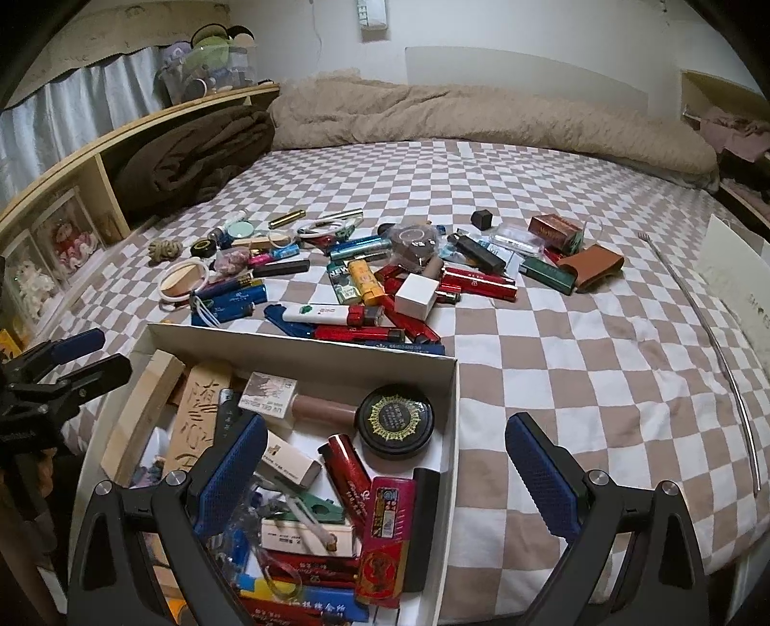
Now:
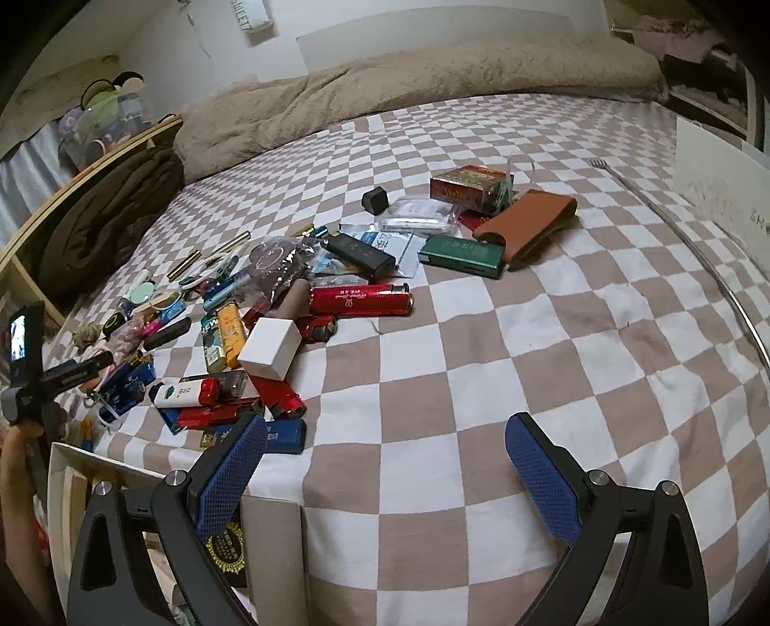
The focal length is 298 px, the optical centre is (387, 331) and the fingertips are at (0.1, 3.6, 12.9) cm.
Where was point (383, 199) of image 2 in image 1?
[489, 220]
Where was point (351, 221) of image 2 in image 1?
[465, 229]
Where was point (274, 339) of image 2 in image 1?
[427, 290]
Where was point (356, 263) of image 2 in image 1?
[478, 259]
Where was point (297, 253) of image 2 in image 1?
[436, 238]
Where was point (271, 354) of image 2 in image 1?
[427, 299]
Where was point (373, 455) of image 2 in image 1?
[497, 374]
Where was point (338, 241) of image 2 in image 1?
[464, 240]
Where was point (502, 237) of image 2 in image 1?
[575, 269]
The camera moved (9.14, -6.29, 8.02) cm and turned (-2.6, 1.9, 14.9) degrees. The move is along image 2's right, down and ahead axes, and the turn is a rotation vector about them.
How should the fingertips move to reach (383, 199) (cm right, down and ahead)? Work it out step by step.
In image 1: (489, 220)
Lens distortion: too large to triangulate
Estimated depth ≈ 31.2 cm
Right of the camera ≈ -0.5 cm
Down from the camera ≈ -14.9 cm
Offset = (right, down, depth) - fingertips = (-0.5, -14.9, 31.2) - (0.1, 3.6, 12.9) = (-0.6, -18.5, 18.3) cm
Would closing now pinch that exact spot? no
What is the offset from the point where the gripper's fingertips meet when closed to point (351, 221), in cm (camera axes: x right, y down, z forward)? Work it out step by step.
In image 1: (465, 229)
Lens distortion: too large to triangulate
Estimated depth ≈ 31.7 cm
Right of the camera ≈ -4.1 cm
Down from the camera ≈ -12.4 cm
Offset = (right, down, depth) - fingertips = (-4.1, -12.4, 31.7) - (0.1, 3.6, 12.9) = (-4.2, -16.0, 18.8) cm
Would closing now pinch that exact spot? no
